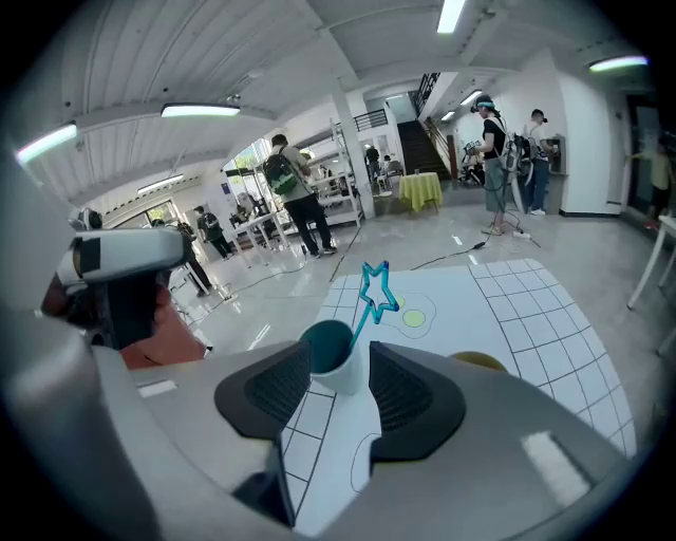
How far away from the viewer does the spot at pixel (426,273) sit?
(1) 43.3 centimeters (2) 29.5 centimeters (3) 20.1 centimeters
(1) 43.3 centimeters
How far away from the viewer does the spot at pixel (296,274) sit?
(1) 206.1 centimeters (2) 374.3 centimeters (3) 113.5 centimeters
(1) 206.1 centimeters
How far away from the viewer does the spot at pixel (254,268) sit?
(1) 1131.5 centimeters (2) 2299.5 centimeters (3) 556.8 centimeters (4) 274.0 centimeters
(4) 274.0 centimeters
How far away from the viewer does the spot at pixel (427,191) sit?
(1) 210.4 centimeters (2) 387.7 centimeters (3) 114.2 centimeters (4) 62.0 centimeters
(1) 210.4 centimeters
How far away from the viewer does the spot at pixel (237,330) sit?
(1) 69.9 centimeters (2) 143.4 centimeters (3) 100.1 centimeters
(2) 143.4 centimeters
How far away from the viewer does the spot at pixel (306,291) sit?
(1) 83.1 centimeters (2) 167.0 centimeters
(2) 167.0 centimeters
